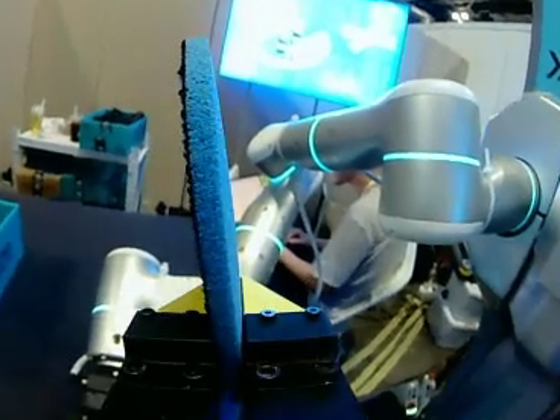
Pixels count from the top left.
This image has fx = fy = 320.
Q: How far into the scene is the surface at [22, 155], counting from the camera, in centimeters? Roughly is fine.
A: 142 centimeters
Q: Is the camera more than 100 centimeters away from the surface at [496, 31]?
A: Yes
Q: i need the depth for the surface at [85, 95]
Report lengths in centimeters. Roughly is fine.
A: 197 centimeters
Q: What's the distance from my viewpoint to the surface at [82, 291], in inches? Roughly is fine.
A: 24 inches
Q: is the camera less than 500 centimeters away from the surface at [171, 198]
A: Yes
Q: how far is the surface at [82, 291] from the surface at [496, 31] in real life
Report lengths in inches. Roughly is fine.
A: 139 inches
